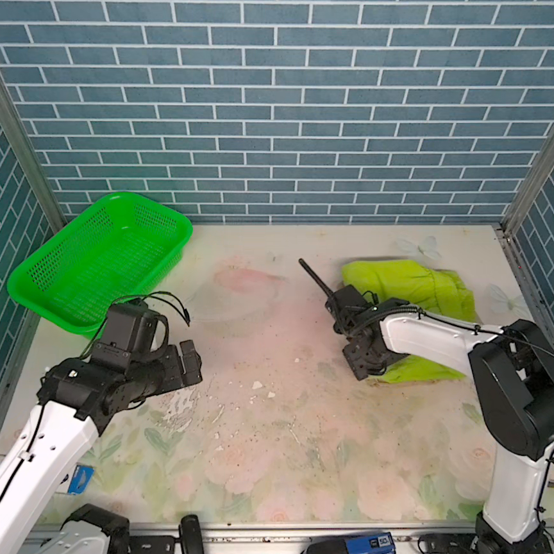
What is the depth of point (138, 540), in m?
0.767
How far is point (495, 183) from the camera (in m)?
1.196
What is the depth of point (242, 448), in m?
0.872
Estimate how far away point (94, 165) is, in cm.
114.8
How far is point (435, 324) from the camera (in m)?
0.629
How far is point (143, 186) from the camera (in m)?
1.197
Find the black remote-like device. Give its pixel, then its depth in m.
(191, 539), 0.750 m
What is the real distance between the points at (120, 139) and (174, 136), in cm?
12.6
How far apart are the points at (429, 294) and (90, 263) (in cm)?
80.2
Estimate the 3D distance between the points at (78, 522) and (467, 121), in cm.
105.1
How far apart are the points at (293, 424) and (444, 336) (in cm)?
41.4
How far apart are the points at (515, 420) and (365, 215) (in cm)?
82.4
